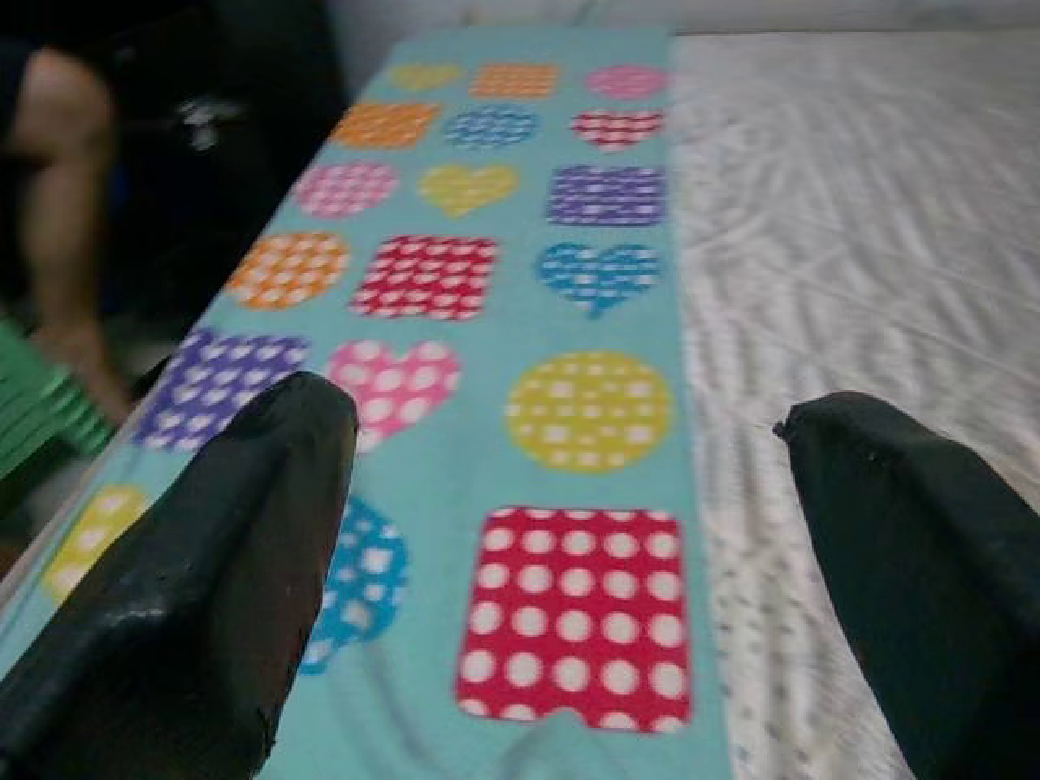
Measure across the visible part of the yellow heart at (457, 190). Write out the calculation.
Real size ≈ 11.5 cm
Endpoints: (420, 190), (511, 190)
Size in pixels = 511 − 420 = 91 px
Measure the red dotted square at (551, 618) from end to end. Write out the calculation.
Real size ≈ 13.7 cm
Endpoints: (468, 616), (686, 622)
Size in pixels = √((686 − 468)² + (622 − 616)²) = 218 px
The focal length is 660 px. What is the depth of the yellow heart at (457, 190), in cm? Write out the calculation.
Distance from the camera = focal length × real size ÷ size in pixels = 660 × 11.5 ÷ 91 = 83.4 cm
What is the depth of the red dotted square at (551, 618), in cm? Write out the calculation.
Distance from the camera = focal length × real size ÷ size in pixels = 660 × 13.7 ÷ 218 = 41.5 cm
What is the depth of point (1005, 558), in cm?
6.0
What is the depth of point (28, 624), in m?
0.435
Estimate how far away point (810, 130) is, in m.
0.891
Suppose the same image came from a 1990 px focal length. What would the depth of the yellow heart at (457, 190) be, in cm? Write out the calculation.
Distance from the camera = focal length × real size ÷ size in pixels = 1990 × 11.5 ÷ 91 = 251.5 cm
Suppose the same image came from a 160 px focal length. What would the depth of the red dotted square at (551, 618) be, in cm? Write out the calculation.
Distance from the camera = focal length × real size ÷ size in pixels = 160 × 13.7 ÷ 218 = 10.1 cm
